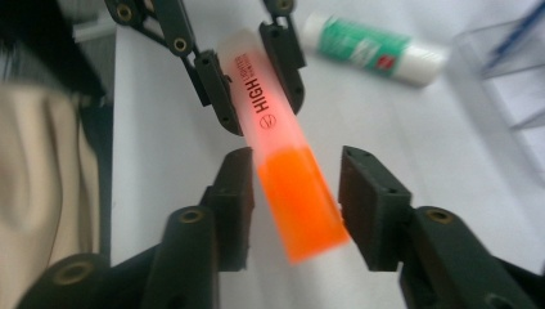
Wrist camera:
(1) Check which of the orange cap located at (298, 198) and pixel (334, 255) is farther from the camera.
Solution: pixel (334, 255)
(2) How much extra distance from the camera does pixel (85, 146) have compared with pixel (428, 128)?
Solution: approximately 2.2 inches
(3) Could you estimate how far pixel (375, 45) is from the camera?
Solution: approximately 7.3 inches
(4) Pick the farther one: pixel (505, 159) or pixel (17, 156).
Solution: pixel (17, 156)
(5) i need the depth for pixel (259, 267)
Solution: approximately 6.5 inches
